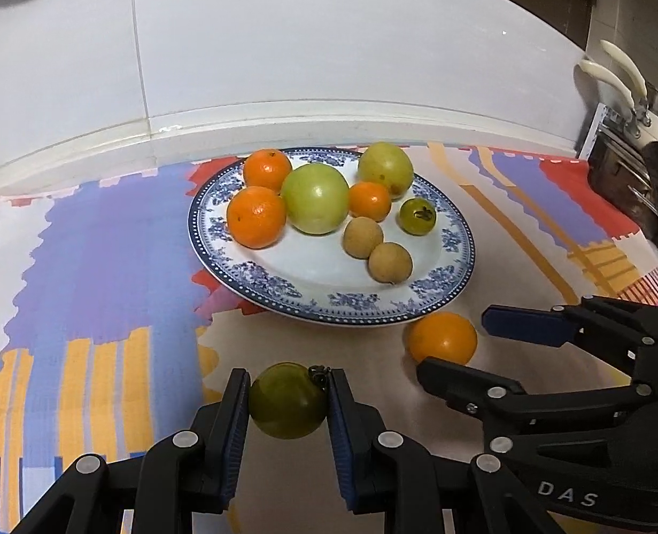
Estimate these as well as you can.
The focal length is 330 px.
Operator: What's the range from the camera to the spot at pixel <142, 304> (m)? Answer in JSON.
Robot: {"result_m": 0.177}
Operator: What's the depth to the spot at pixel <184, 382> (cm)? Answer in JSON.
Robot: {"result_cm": 14.6}
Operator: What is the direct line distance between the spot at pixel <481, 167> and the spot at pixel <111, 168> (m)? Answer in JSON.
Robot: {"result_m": 0.435}
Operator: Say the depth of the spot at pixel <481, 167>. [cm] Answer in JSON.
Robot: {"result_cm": 39.0}
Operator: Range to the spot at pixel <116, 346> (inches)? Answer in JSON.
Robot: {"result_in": 6.0}
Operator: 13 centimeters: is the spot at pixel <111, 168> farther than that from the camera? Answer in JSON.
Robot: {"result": true}
